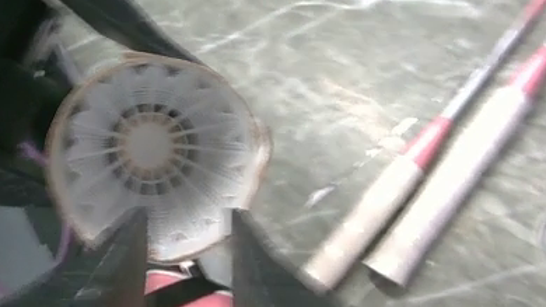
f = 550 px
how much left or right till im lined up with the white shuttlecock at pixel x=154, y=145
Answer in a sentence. The left/right gap between the gripper fingers and the white shuttlecock at pixel x=154, y=145 measures 0.012 m left.
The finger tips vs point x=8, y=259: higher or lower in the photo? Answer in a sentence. In the photo, the finger tips appear higher than point x=8, y=259.
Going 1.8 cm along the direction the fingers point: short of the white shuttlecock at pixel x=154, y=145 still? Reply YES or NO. YES
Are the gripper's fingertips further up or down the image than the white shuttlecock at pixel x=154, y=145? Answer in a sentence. The gripper's fingertips are further down in the image.
